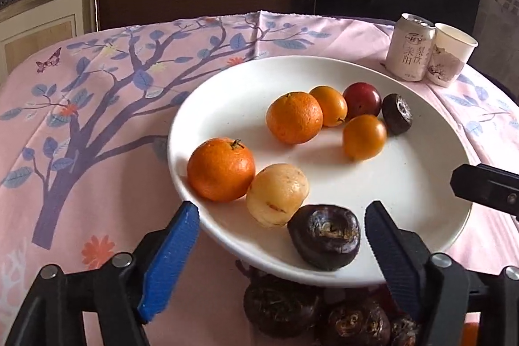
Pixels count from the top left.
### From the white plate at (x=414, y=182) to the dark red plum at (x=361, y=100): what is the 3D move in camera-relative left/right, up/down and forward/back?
left by 3.9cm, up by 7.4cm, forward by 3.6cm

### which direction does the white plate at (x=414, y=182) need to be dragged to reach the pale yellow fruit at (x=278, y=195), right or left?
left

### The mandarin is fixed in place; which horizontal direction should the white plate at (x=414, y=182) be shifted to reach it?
left

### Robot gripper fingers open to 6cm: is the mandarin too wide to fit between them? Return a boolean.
false

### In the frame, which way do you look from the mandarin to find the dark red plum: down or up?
up

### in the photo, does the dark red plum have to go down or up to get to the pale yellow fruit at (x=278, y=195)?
down

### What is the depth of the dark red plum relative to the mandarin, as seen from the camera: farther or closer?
farther

